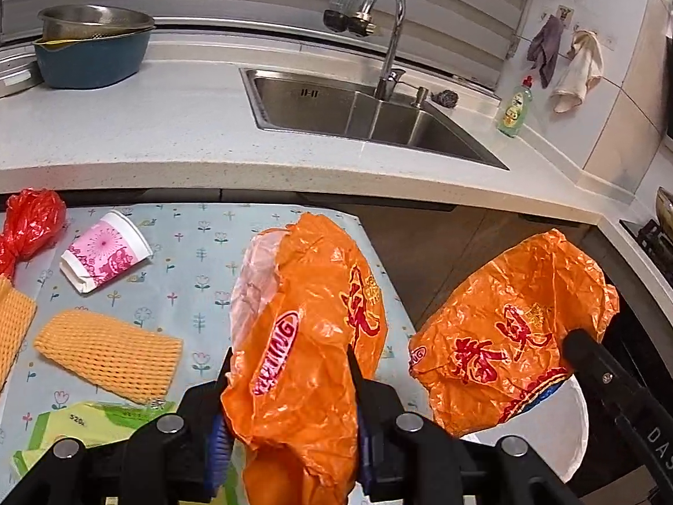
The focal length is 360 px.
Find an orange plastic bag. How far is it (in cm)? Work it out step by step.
Location: (311, 351)
Opposite edges: (230, 370), (355, 397)
Apparent span = √((355 − 230)² + (397 − 370)²) = 128 px
Real span ≈ 3.4 cm
Depth = focal length × real span / apparent span = 360 × 3.4 / 128 = 9.6 cm
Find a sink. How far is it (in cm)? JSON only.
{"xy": [363, 112], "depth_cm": 91.8}
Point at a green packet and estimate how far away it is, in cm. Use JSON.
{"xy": [79, 426], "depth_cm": 20.3}
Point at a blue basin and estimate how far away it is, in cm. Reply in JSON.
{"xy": [91, 54], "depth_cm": 52.7}
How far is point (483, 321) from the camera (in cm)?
18.2
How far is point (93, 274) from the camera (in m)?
0.327
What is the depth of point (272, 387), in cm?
8.6
